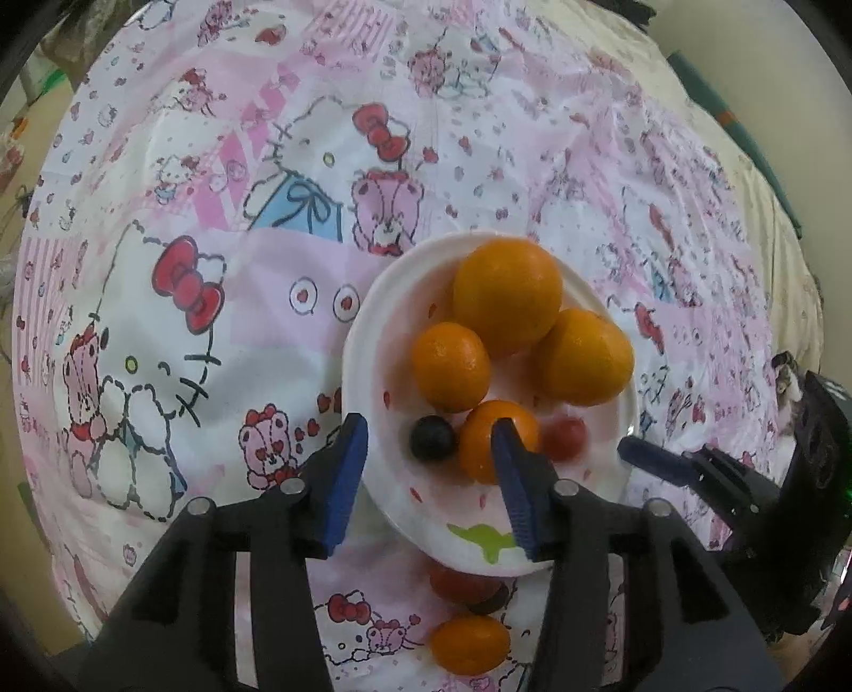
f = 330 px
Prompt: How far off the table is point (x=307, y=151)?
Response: Roughly 0.0 cm.

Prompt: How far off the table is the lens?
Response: Roughly 14.5 cm.

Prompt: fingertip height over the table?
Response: Roughly 1.8 cm.

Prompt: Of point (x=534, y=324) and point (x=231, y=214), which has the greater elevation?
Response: Point (x=534, y=324).

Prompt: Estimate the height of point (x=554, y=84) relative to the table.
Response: Roughly 2.5 cm.

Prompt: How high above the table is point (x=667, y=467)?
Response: Roughly 4.1 cm.

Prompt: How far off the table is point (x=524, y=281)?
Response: Roughly 3.4 cm.

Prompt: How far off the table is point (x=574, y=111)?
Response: Roughly 2.2 cm.

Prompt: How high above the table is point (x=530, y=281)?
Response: Roughly 3.4 cm.

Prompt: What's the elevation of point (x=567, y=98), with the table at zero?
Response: Roughly 2.2 cm.

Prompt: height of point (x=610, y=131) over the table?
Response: Roughly 1.7 cm.

